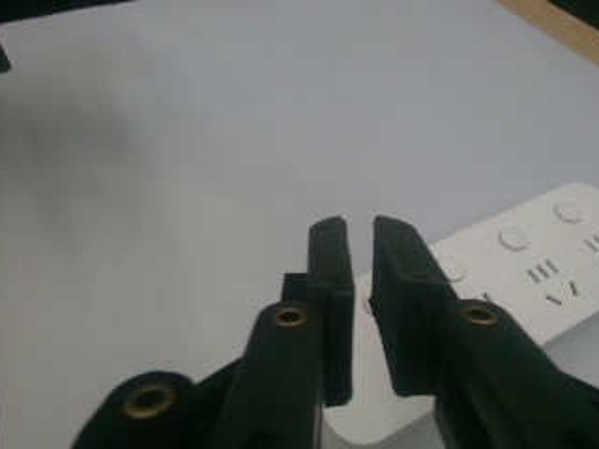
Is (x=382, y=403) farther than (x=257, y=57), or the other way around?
(x=257, y=57)

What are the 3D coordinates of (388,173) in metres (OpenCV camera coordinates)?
(0.064, -0.037, 0.289)

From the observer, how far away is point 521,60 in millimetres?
380

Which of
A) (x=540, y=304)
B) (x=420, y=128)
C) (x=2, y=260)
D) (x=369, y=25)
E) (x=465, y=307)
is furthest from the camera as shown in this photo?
(x=369, y=25)

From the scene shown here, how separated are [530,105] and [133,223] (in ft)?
1.075

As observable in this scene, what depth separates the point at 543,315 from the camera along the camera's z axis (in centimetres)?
18.9

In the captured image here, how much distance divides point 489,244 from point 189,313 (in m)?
0.165

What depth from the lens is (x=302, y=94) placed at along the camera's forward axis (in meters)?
0.343

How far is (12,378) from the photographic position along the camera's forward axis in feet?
0.662

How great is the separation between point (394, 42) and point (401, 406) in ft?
1.142

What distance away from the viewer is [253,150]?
0.985ft

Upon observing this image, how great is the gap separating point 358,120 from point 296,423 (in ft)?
0.977

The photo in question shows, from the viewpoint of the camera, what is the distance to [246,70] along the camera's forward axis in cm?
36.2

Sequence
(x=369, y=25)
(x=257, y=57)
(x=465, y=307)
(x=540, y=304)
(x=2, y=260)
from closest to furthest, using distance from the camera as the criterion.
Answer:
(x=465, y=307)
(x=540, y=304)
(x=2, y=260)
(x=257, y=57)
(x=369, y=25)

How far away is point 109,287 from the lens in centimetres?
23.2

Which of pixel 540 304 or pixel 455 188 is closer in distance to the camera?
pixel 540 304

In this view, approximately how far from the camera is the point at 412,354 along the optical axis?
0.074 meters

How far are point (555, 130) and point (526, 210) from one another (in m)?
0.138

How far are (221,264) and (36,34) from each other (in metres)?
0.322

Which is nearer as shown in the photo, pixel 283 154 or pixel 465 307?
pixel 465 307

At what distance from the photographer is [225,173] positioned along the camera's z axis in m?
0.286

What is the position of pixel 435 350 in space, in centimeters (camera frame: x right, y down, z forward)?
(2.4, 2.3, 7.2)

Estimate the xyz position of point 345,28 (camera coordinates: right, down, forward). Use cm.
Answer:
(4.7, -19.8, 40.9)
